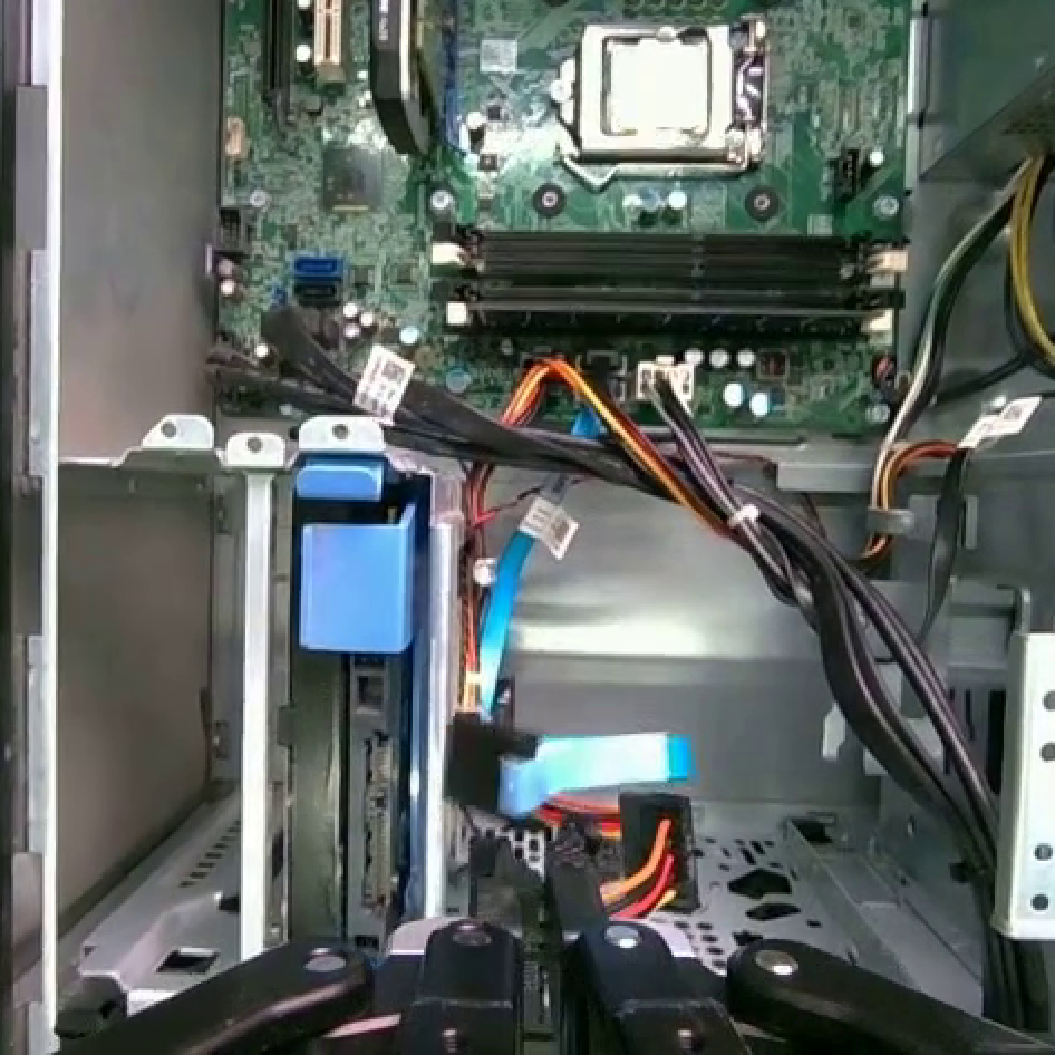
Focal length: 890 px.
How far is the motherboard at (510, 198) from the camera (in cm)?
31.7
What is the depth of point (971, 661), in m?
0.315
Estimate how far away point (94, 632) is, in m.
0.240
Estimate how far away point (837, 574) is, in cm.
24.7
